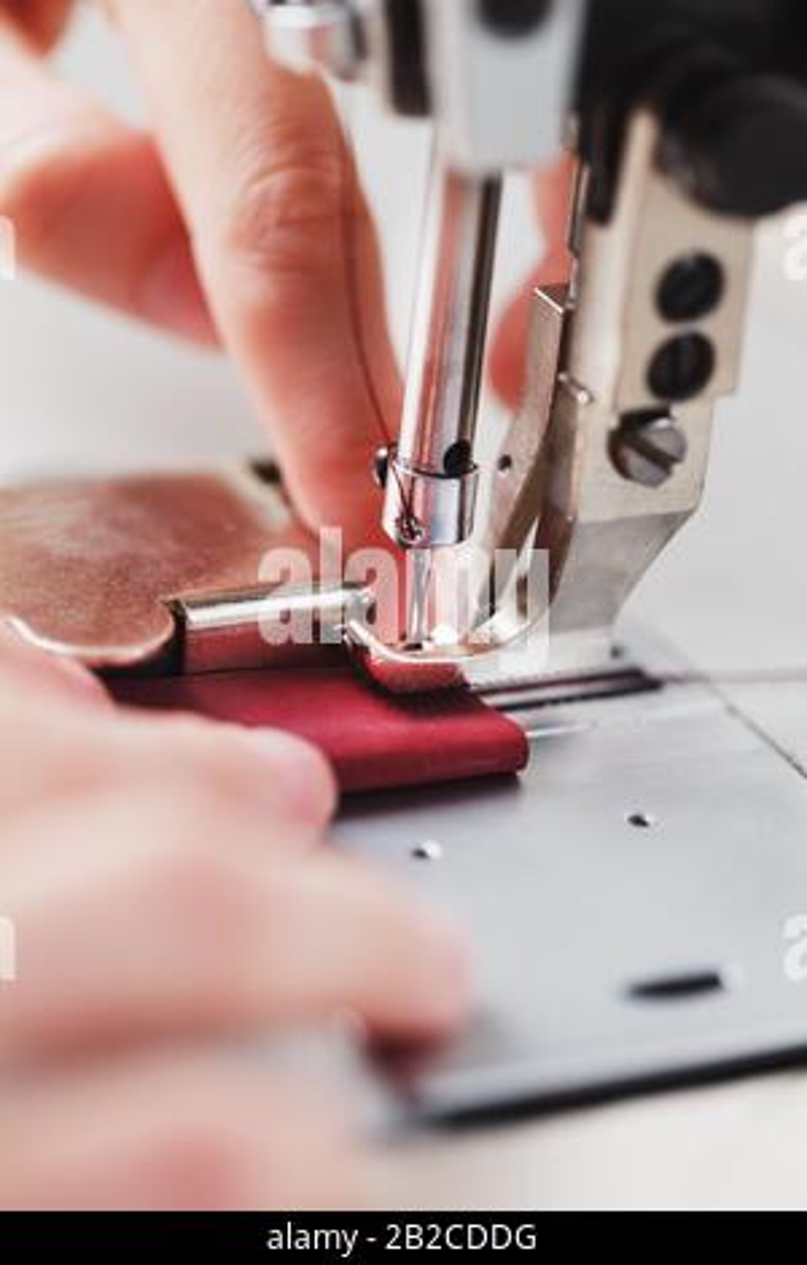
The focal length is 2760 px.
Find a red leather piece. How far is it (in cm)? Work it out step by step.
Position in the image: (353, 722)
Opposite edges: (117, 684), (525, 754)
Size in pixels = √((525 - 117)² + (754 - 684)²) = 414 px
Real size ≈ 4.8 cm
Depth = focal length × real size / size in pixels = 2760 × 4.8 / 414 = 32.0 cm
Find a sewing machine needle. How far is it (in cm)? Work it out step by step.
Position in the image: (420, 596)
Opposite edges: (415, 644), (423, 550)
Size in pixels = √((423 - 415)² + (644 - 550)²) = 94 px
Real size ≈ 1.1 cm
Depth = focal length × real size / size in pixels = 2760 × 1.1 / 94 = 32.3 cm
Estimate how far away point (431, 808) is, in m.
0.313
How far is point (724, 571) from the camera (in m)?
0.383
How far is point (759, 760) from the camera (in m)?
0.328
